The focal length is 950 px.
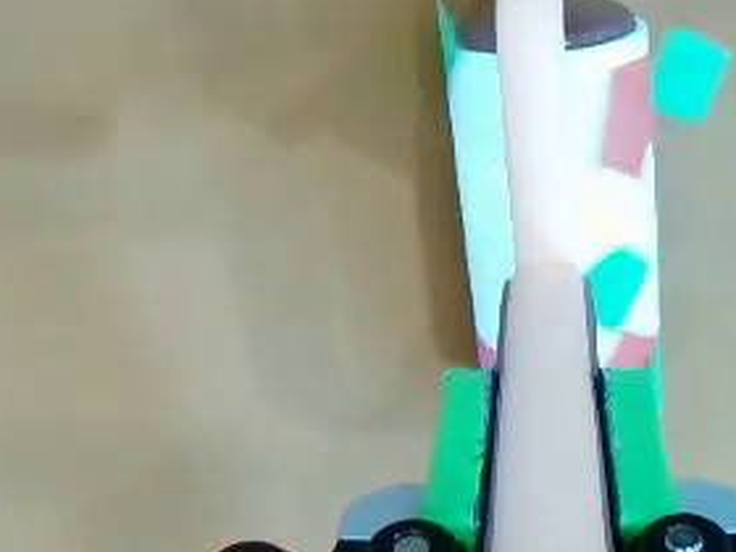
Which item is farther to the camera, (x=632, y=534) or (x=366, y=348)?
(x=366, y=348)

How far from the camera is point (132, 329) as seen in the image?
0.213m

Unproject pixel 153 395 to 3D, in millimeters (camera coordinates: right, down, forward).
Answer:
(-51, 28, 221)

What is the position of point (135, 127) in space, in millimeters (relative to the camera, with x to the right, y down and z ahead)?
(-50, -30, 197)

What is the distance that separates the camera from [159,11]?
7.46 inches

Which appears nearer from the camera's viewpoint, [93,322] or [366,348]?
[93,322]

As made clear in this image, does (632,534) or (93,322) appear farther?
(93,322)

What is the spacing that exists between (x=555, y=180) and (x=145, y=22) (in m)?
0.093

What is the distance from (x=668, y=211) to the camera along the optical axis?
0.259 m

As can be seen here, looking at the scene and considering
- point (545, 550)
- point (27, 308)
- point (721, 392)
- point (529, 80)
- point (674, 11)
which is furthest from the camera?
point (721, 392)

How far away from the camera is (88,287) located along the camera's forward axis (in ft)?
0.675

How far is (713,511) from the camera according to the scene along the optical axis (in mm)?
111

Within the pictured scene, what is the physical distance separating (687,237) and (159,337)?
5.95 inches

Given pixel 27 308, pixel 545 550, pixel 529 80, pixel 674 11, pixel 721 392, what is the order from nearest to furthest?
1. pixel 545 550
2. pixel 529 80
3. pixel 27 308
4. pixel 674 11
5. pixel 721 392

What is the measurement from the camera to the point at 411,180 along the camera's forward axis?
0.226m

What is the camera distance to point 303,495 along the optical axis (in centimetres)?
24.7

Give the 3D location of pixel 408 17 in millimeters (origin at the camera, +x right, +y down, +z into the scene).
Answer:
(8, -58, 210)

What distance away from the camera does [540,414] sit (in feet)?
0.411

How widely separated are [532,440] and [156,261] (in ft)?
0.374

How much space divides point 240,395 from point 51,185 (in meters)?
0.069

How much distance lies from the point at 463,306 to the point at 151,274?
0.081 meters

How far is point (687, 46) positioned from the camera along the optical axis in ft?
0.794
